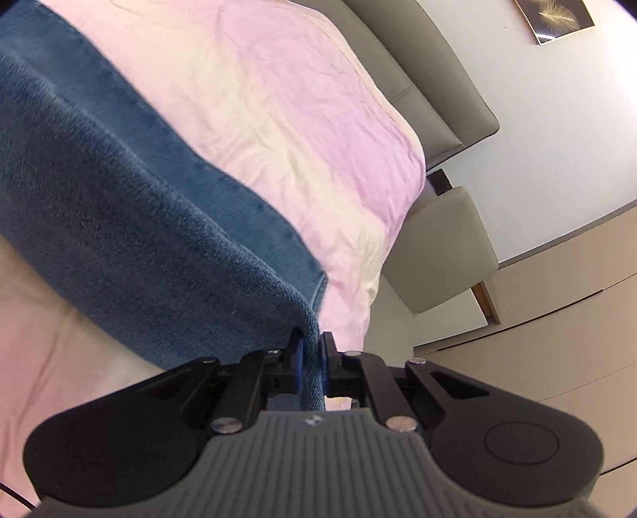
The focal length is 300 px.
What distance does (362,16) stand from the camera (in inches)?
29.81

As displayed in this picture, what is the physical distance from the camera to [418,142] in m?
0.847

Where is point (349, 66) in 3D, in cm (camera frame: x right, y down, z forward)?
(9.8, -59.5, 72.0)

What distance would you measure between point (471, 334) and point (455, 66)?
1242mm

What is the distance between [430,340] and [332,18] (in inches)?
60.23

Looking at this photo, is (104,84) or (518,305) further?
(518,305)

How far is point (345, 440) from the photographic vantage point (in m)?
0.051

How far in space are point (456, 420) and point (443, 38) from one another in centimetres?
125.4

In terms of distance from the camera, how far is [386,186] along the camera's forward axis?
2.350ft

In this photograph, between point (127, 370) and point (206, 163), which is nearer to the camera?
point (127, 370)

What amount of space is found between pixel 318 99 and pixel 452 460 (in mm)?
739

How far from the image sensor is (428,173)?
1337mm

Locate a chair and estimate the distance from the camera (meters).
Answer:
(442, 247), 0.968 meters

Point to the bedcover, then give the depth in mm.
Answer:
(299, 120), 585 mm

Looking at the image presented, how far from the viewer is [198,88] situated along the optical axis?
1.306 ft

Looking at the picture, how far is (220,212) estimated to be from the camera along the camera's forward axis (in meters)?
0.355

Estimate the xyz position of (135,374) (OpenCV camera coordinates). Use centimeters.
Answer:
(-16.4, 9.6, 22.0)

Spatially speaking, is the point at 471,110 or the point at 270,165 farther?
the point at 471,110

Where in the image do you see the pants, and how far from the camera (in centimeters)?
[120, 207], 11.3 centimeters

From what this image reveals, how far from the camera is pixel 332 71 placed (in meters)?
0.677
